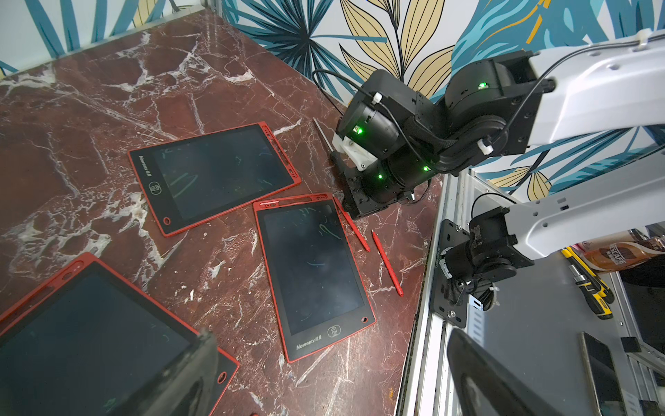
**Please estimate the real-world length of the tablet at (204, 175), taking its longest visible dimension. I need it in cm.**
22.3 cm

